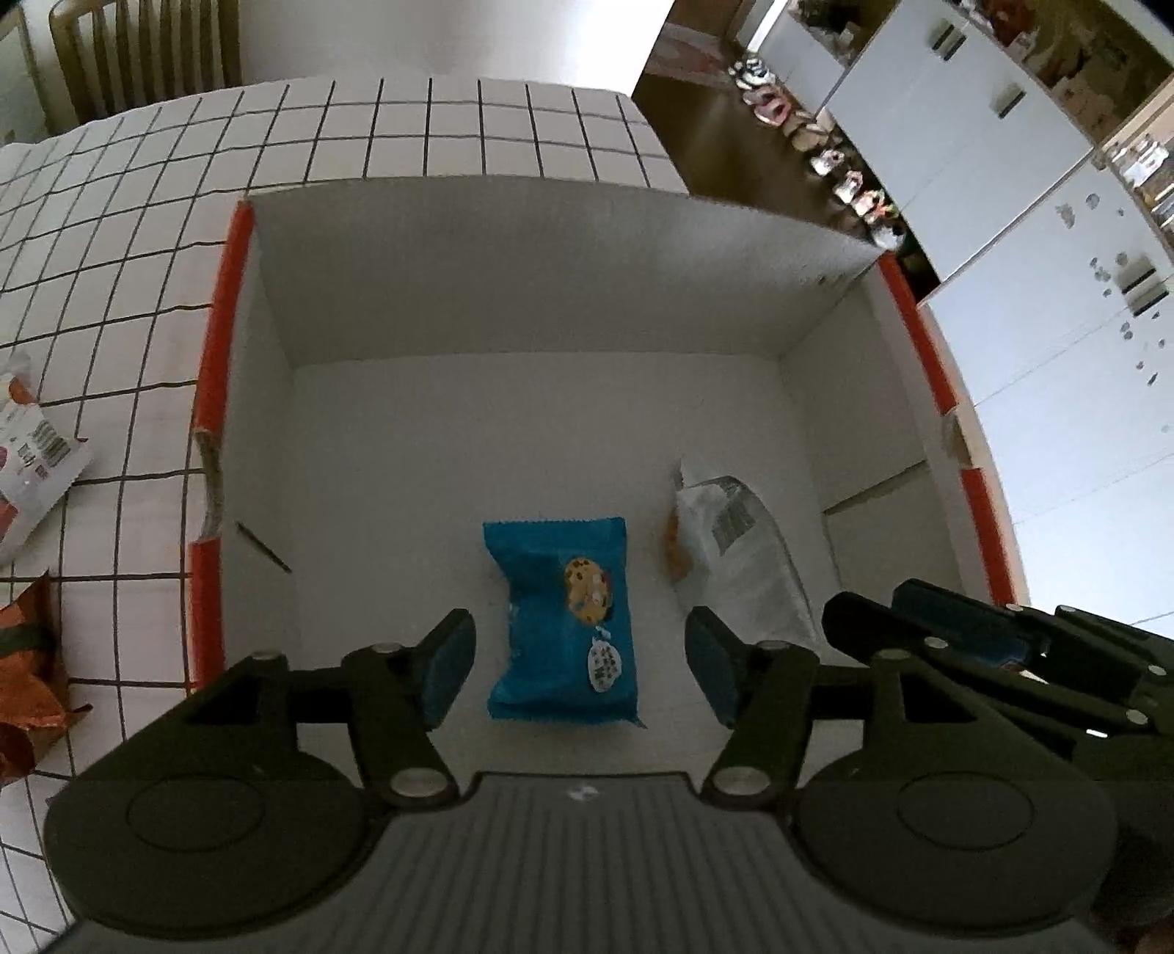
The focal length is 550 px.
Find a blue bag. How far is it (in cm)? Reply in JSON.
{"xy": [572, 664], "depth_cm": 18.3}
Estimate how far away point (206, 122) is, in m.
0.258
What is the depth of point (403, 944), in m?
0.034
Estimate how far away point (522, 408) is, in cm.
25.1
